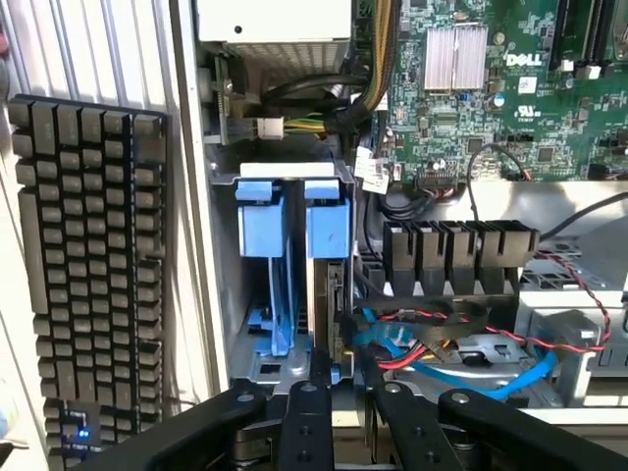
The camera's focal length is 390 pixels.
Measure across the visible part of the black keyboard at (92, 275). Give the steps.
True size ≈ 12.4 cm
Endpoints: (30, 283), (162, 268)
Apparent size = √((162 - 30)² + (283 - 268)²) = 133 px
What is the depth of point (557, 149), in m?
0.312
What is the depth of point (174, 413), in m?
0.414
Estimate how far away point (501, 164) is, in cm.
31.6
